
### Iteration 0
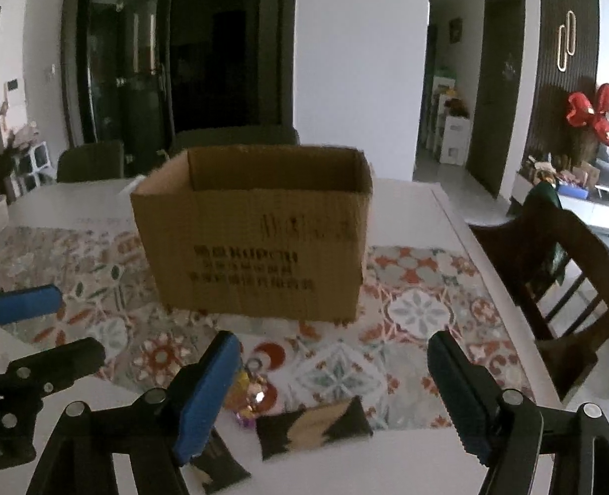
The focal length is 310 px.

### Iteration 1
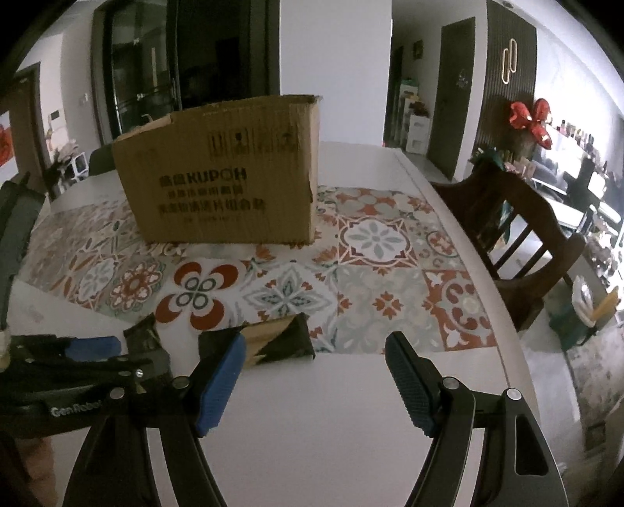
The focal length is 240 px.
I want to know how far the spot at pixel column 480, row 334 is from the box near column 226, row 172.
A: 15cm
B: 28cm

B

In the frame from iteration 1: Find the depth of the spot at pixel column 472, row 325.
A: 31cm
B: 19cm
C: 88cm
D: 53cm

B

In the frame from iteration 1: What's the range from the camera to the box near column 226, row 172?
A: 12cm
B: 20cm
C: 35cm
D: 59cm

B

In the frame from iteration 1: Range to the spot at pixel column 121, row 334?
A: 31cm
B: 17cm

B

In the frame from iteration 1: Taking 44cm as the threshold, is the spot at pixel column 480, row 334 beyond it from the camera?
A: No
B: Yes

A

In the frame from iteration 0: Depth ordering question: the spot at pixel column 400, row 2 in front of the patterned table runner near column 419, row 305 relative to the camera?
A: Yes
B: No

B

